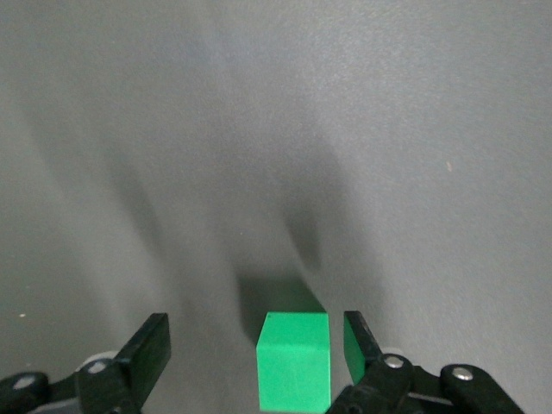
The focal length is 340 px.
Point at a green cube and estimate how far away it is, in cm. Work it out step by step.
Location: (294, 360)
Endpoints: (257, 363), (329, 363)
Span in the image = 329 − 257 = 72 px
Actual span ≈ 3.4 cm
Depth = focal length × actual span ÷ span in the image = 340 × 3.4 ÷ 72 = 16.1 cm
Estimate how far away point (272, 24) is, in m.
0.163
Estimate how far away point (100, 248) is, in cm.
19.1
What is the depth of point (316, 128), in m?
0.170
